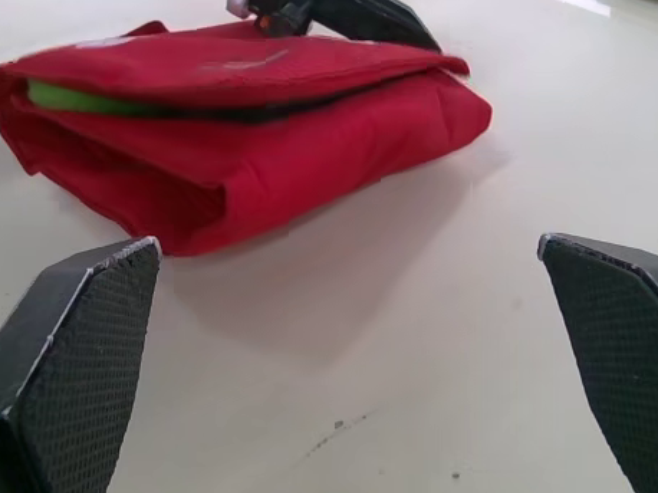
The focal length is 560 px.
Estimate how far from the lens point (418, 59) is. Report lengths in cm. 25
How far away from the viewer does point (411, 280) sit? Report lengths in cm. 23
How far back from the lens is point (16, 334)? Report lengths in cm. 6
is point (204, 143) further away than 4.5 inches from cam Yep
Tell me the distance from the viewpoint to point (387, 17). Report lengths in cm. 30
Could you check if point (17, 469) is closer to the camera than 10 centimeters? Yep
